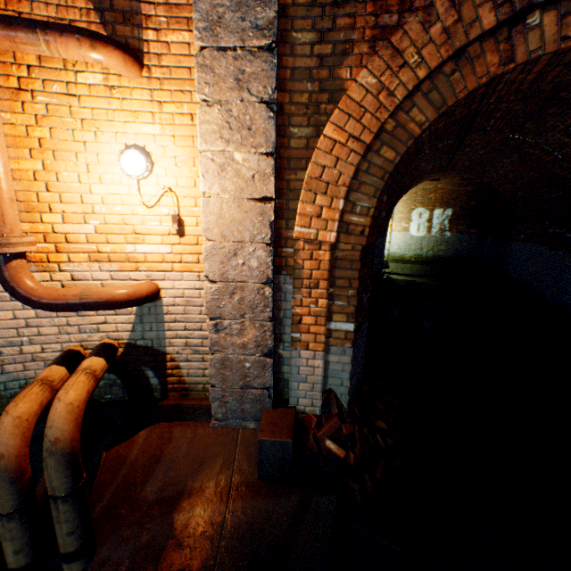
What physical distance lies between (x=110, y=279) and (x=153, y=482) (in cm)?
200

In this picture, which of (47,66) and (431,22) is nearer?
(431,22)

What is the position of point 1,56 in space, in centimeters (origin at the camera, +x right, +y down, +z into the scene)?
(-230, -185, 231)

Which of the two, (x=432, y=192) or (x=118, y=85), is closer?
(x=118, y=85)

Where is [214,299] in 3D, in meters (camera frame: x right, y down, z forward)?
(-0.69, 0.14, 2.79)

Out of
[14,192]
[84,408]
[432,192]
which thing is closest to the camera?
[84,408]

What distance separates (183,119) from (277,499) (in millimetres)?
3583

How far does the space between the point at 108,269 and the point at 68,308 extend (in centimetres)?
52

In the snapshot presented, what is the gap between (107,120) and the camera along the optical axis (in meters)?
2.54

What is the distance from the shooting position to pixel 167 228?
2814mm

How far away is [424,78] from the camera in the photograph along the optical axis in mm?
2283

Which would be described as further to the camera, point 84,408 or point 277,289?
point 277,289

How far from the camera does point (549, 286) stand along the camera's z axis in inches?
301

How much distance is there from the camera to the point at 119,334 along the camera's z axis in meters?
3.00

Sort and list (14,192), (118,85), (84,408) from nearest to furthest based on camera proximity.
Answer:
(84,408)
(14,192)
(118,85)

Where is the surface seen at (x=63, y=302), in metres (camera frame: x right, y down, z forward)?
(-1.90, 0.14, 2.44)

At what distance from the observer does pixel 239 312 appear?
2.82 metres

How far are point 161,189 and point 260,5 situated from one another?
1686 millimetres

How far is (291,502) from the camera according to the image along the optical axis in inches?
102

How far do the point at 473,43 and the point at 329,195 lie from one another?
1.53m

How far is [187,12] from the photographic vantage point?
95.0 inches

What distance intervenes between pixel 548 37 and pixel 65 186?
4.07m

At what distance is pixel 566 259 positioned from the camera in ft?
22.6
